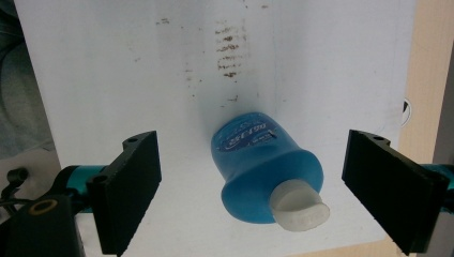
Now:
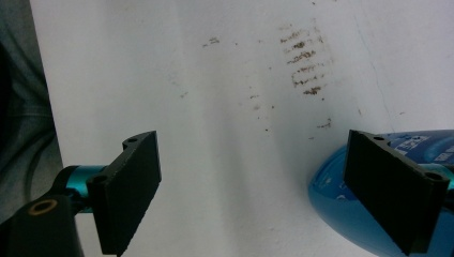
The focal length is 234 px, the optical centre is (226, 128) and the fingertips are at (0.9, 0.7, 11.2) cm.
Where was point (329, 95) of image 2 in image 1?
[240, 80]
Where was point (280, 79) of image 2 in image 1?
[209, 62]
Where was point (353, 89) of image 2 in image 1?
[258, 78]
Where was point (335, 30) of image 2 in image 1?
[257, 32]
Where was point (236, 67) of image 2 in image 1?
[178, 46]
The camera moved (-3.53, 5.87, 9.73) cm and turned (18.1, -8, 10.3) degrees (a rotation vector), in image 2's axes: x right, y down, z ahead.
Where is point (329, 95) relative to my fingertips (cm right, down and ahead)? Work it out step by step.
Same point in image 1: (240, 80)
Lens distortion: small
Without the rotation = (240, 80) rotated by (-18.1, 8, -10.3) degrees = (271, 150)
Parallax in x = 271 - 329 = -58 px
Pixels from centre = 271 - 226 = 45 px
Depth = (focal length * move right - pixels from centre * move ahead) / parallax = (234 * (-3.53) - 45 * 9.73) / (-58) = (-826.02 - 437.85) / (-58) = -1263.87 / (-58) = 21.8 cm
Right of the camera = (x - centre x) * depth / focal length = (329 - 226) * 21.8 / 234 = 9.6 cm
Down from the camera = (y - centre y) * depth / focal length = (95 - 128) * 21.8 / 234 = -3.1 cm
Offset = (right, down, depth) - fingertips = (9.6, -3.1, 21.8) - (0.9, 0.7, 11.2) = (8.7, -3.8, 10.6) cm
Is that point where the fingertips would close? no
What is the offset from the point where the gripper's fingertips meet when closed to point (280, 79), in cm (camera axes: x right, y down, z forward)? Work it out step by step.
Same point in image 1: (209, 62)
Lens distortion: small
Without the rotation = (209, 62) rotated by (-18.1, 8, -10.3) degrees = (237, 138)
Parallax in y = 138 - 79 = 59 px
Pixels from centre = 138 - 128 = 10 px
Depth = (focal length * move down - pixels from centre * move ahead) / parallax = (234 * 5.87 - 10 * 9.73) / 59 = (1373.58 - 97.3) / 59 = 1276.28 / 59 = 21.6 cm
Right of the camera = (x - centre x) * depth / focal length = (280 - 226) * 21.6 / 234 = 5.0 cm
Down from the camera = (y - centre y) * depth / focal length = (79 - 128) * 21.6 / 234 = -4.5 cm
Offset = (right, down, depth) - fingertips = (5.0, -4.5, 21.6) - (0.9, 0.7, 11.2) = (4.1, -5.2, 10.4) cm
Is that point where the fingertips would close? no
